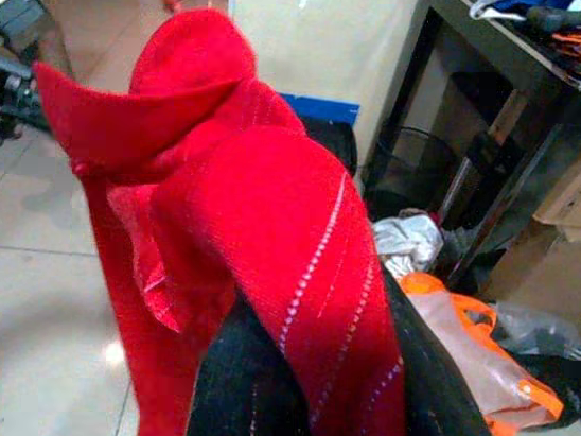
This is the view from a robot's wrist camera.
Question: Is the camera closer to the point at 518,407 than to the point at 100,158?
Answer: No

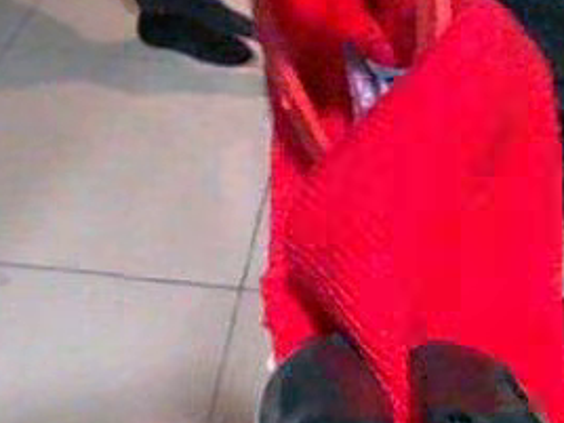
Question: Is the camera closer to the point at 476,110 than to the point at 426,409?
Answer: No

